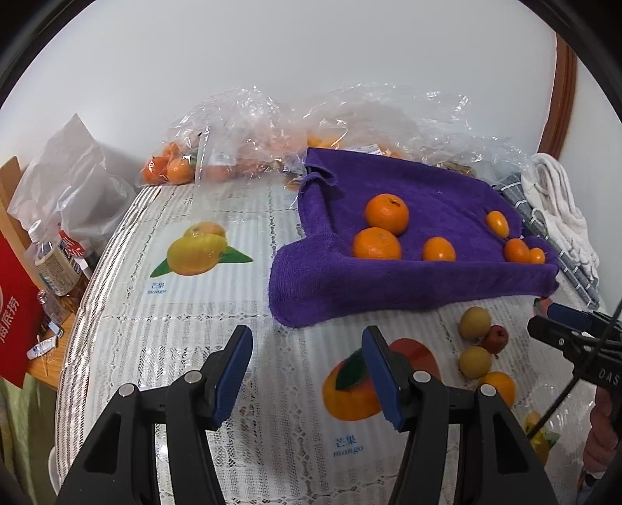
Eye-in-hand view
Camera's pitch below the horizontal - 44 degrees
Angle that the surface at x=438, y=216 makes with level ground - 0 degrees
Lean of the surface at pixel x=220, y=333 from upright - 90 degrees
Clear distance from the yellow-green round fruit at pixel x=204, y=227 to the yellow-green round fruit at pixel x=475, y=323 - 211 mm
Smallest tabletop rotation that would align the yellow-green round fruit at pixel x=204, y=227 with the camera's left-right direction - 5 degrees
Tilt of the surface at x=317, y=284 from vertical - 26 degrees
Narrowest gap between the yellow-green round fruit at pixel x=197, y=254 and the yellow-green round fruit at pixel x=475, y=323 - 198 mm
